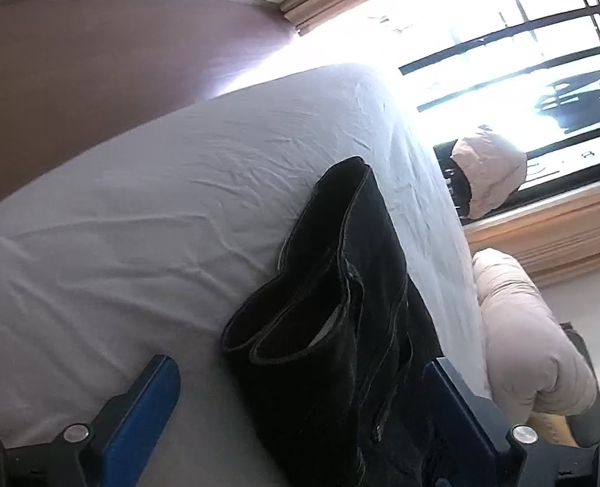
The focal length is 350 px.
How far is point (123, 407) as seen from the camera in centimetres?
8.2

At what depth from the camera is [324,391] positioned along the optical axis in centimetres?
12.3

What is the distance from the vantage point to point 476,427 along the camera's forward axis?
77mm

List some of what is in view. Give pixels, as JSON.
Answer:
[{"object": "barred window", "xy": [528, 89]}]

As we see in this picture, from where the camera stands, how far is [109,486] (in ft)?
0.199

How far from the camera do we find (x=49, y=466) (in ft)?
0.175

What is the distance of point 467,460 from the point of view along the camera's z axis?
0.250 ft

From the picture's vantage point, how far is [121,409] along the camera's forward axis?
8.1 cm

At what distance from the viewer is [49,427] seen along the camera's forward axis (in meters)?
0.077
